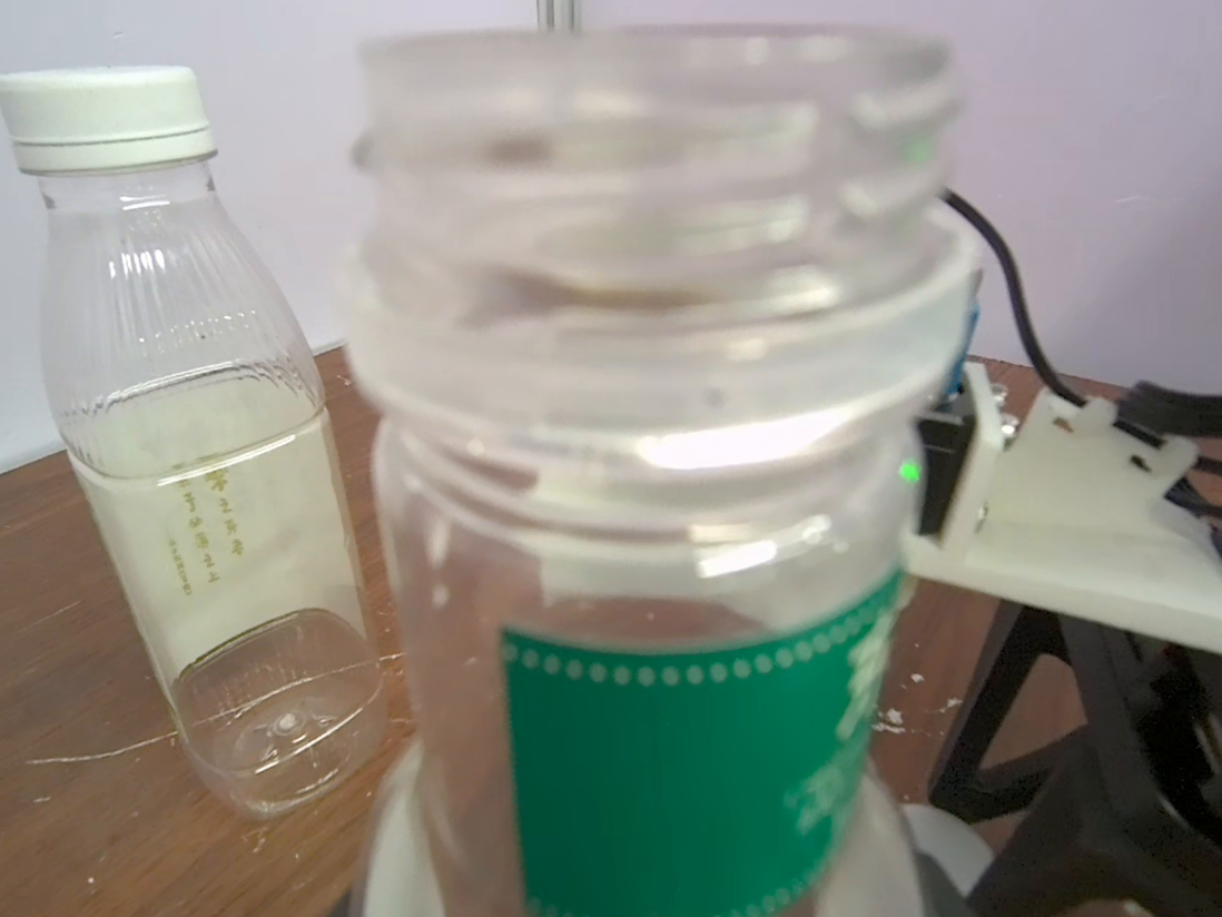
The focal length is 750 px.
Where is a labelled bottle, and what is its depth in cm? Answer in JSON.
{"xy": [181, 378], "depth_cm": 18.4}
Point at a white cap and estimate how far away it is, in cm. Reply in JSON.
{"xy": [107, 118], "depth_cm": 16.1}
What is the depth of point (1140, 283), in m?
0.522
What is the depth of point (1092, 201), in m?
0.522
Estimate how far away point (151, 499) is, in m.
0.188
